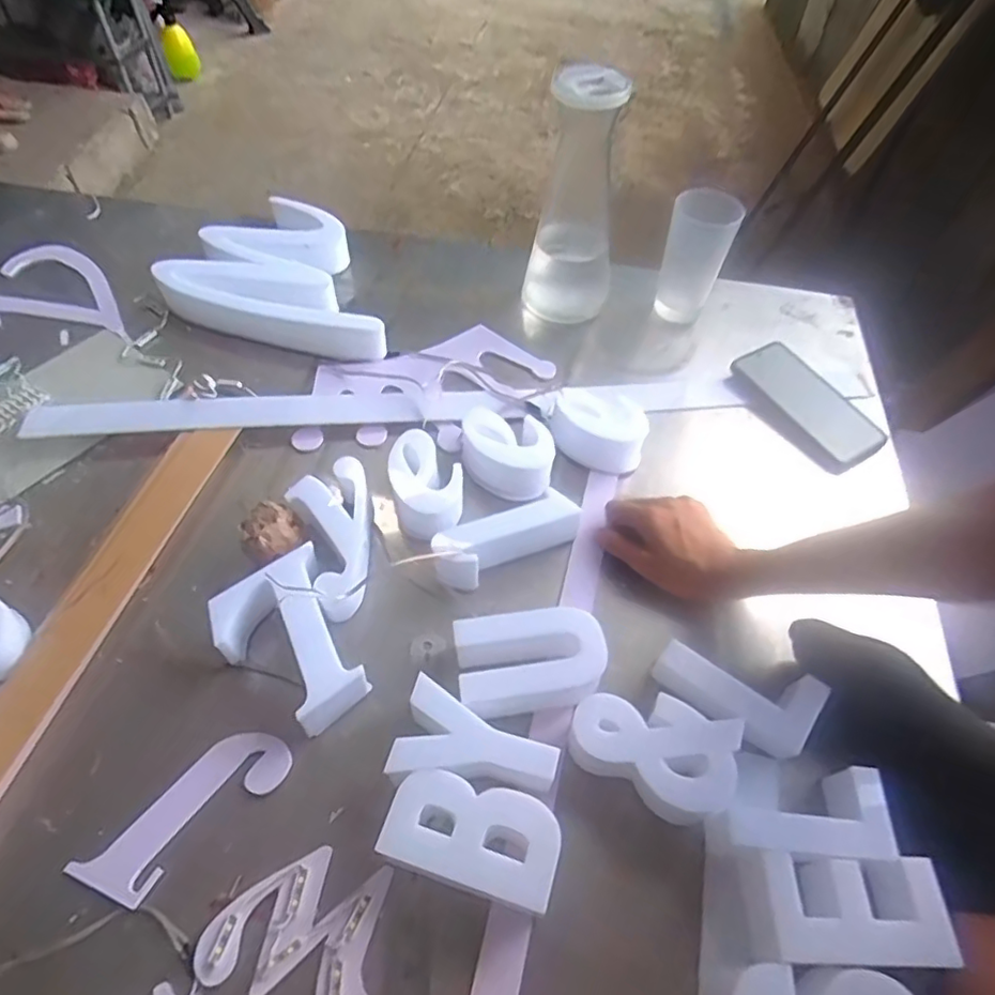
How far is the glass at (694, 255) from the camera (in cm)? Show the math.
Opposite edges: (718, 189), (661, 318)
True span: about 16.3 cm
Span in pixels = sqrt((718 - 661)^2 + (318 - 189)^2) = 141 px
Focal length: about 640 px
Depth = focal length * true span / span in pixels = 640 * 16.3 / 141 = 74.0 cm
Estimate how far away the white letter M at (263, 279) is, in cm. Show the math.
Opposite edges: (151, 267), (385, 325)
True span: about 28.4 cm
Span in pixels = sqrt((385 - 151)^2 + (325 - 267)^2) = 241 px
Depth = focal length * true span / span in pixels = 640 * 28.4 / 241 = 75.4 cm
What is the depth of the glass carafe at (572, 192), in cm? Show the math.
Opposite edges: (598, 64), (561, 324)
True span: about 28.7 cm
Span in pixels = sqrt((598 - 561)^2 + (324 - 64)^2) = 263 px
Depth = focal length * true span / span in pixels = 640 * 28.7 / 263 = 69.8 cm
